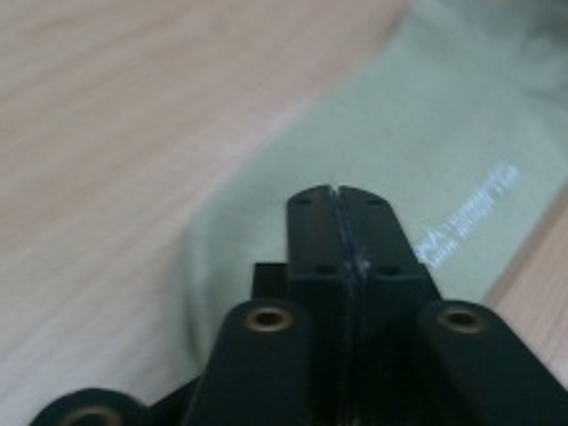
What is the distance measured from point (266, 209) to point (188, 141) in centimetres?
3.9

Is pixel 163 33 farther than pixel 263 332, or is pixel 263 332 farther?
pixel 163 33

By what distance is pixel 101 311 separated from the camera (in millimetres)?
149

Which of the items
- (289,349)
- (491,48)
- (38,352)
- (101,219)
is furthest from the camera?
(491,48)

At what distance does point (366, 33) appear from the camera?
0.704 feet

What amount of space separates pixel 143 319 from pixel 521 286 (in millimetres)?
109

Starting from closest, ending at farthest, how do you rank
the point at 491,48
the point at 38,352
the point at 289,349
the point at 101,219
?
the point at 289,349
the point at 38,352
the point at 101,219
the point at 491,48

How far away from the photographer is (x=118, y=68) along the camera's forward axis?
7.78 inches

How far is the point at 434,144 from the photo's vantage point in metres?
0.177

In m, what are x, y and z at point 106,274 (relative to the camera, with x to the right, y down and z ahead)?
(-0.051, 0.018, 0.155)

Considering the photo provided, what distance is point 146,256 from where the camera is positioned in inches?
6.23

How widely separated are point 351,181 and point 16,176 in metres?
0.106

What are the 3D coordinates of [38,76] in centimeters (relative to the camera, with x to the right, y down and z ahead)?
(-8.8, -4.9, 19.4)

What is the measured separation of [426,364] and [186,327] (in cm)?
8.8

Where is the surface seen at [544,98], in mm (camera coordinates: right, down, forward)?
(91, -40, 190)

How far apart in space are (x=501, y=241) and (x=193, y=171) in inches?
3.83

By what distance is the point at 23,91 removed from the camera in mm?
189

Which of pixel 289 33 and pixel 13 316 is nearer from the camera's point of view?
pixel 13 316

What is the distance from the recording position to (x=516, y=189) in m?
0.170

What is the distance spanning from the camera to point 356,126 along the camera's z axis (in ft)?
0.594

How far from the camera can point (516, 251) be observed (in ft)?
0.532

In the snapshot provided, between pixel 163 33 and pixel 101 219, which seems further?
pixel 163 33

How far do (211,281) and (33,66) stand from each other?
112mm
